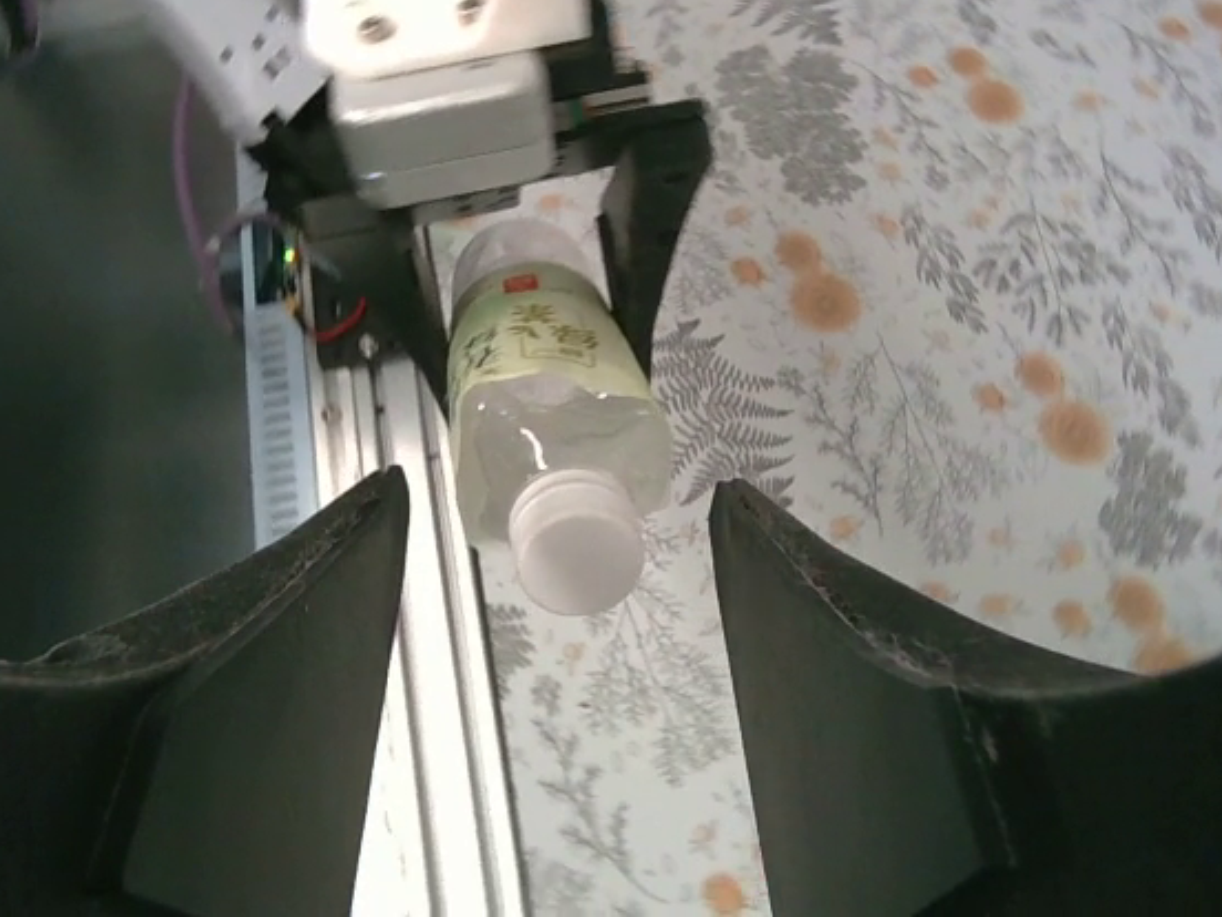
Prompt: Does the white cap at 576,528 have a width smaller than 1.3 cm? Answer in JSON.
Response: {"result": false}

Prompt: Picture-wise, does getting the yellow-green label to the white cap at 576,528 require moving it down or up? Answer in JSON.
Response: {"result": "down"}

